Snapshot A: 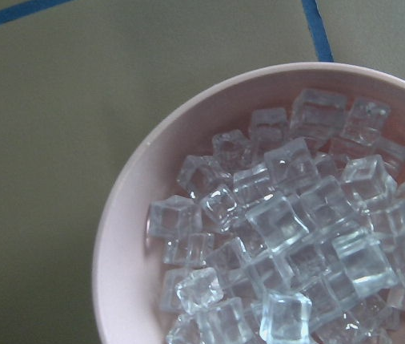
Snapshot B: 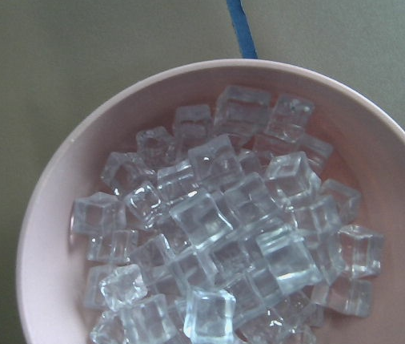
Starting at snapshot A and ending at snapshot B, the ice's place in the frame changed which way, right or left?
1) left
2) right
1
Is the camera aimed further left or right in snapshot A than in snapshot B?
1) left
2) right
1
